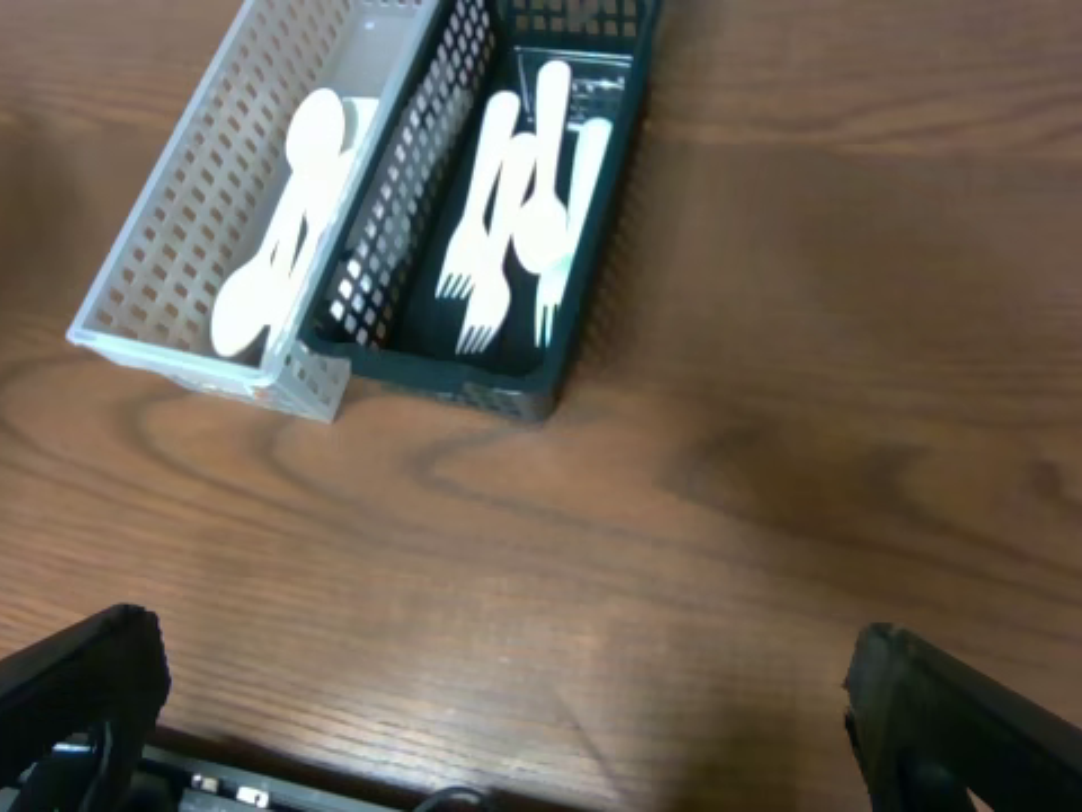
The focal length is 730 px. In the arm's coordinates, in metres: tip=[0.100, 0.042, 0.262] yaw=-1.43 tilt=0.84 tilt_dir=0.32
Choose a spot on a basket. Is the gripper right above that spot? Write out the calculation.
Basket: pixel (384, 325)
Spot straight below the gripper: (615, 697)
Gap right in the picture ~ -0.118 m
Gap up in the picture ~ 0.194 m
Picture right, in the arm's axes = (cos(yaw), sin(yaw)) = (cos(-1.43), sin(-1.43)) = (0.140, -0.990)
Picture up, in the arm's axes = (-sin(yaw), cos(yaw)) = (0.990, 0.140)
Move = gap right * picture right + gap up * picture up = -0.118 * (0.140, -0.990) + 0.194 * (0.990, 0.140) = (0.176, 0.144) m
Goal = tip + move = (0.100, 0.042) + (0.176, 0.144) = (0.276, 0.186) m
Distance to move = sqrt(0.176**2 + 0.144**2) = 0.227 m
Lined up (within 0.02 m)? 0.227 >= 0.02, so no
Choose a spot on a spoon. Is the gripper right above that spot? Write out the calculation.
Spoon: pixel (539, 244)
Spot straight below the gripper: (615, 697)
Gap right in the picture ~ -0.030 m
Gap up in the picture ~ 0.245 m
Picture right, in the arm's axes = (cos(yaw), sin(yaw)) = (cos(-1.43), sin(-1.43)) = (0.140, -0.990)
Picture up, in the arm's axes = (-sin(yaw), cos(yaw)) = (0.990, 0.140)
Move = gap right * picture right + gap up * picture up = -0.030 * (0.140, -0.990) + 0.245 * (0.990, 0.140) = (0.238, 0.064) m
Goal = tip + move = (0.100, 0.042) + (0.238, 0.064) = (0.338, 0.106) m
Distance to move = sqrt(0.238**2 + 0.064**2) = 0.246 m
Lined up (within 0.02 m)? 0.246 >= 0.02, so no
